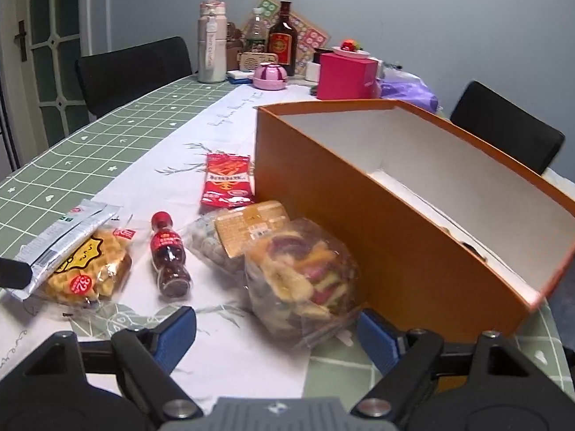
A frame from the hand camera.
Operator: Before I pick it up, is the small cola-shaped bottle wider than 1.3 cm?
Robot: yes
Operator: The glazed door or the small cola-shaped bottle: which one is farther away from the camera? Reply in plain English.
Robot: Of the glazed door and the small cola-shaped bottle, the camera is farther from the glazed door.
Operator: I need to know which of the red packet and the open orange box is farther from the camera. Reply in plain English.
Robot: Comparing the open orange box and the red packet, the more distant object is the red packet.
